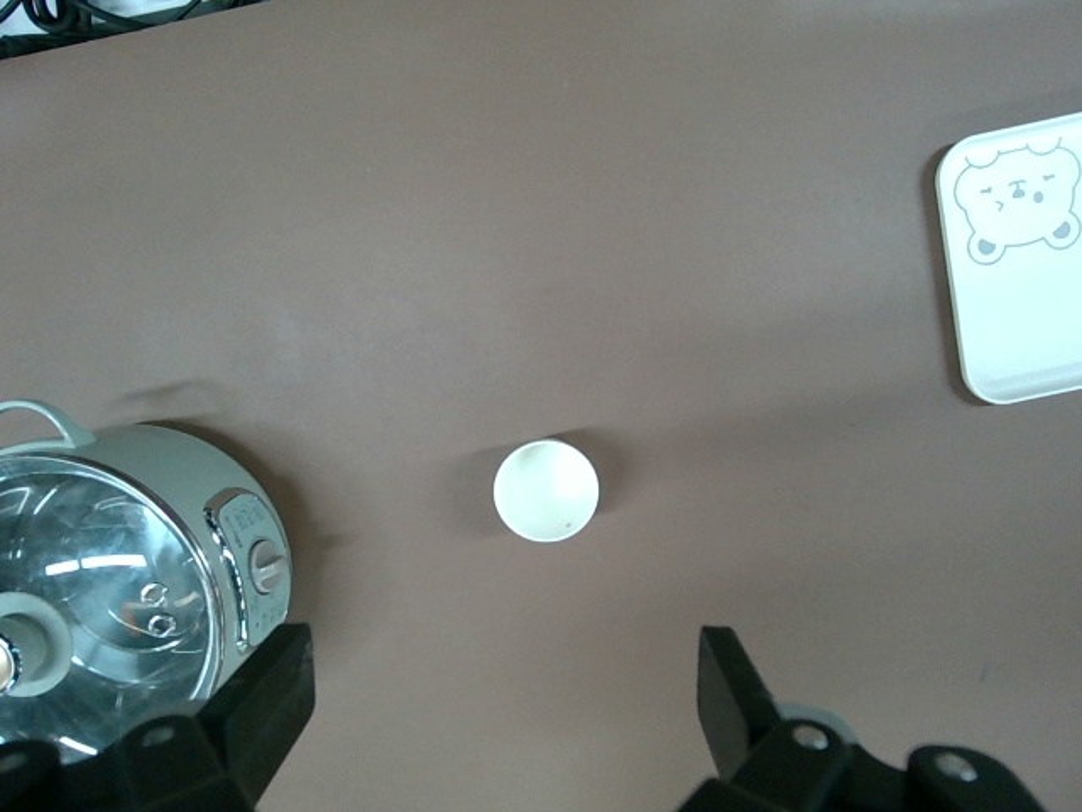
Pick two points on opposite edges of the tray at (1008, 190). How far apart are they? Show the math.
Actual size ≈ 22.3 cm
Edge pixels: (1009, 129), (1009, 401)
Size in the image = 401 − 129 = 272 px
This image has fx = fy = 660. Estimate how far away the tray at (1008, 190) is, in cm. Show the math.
Distance = focal length × actual size ÷ size in the image = 660 × 22.3 ÷ 272 = 54.1 cm
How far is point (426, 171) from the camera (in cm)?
54.5
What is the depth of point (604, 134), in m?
0.54
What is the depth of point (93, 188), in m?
0.55
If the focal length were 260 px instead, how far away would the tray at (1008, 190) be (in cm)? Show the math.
Distance = focal length × actual size ÷ size in the image = 260 × 22.3 ÷ 272 = 21.3 cm
